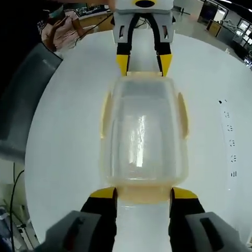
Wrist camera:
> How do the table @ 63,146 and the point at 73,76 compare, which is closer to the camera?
the table @ 63,146
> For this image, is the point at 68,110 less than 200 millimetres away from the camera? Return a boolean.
false
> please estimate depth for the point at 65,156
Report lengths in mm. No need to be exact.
218 millimetres
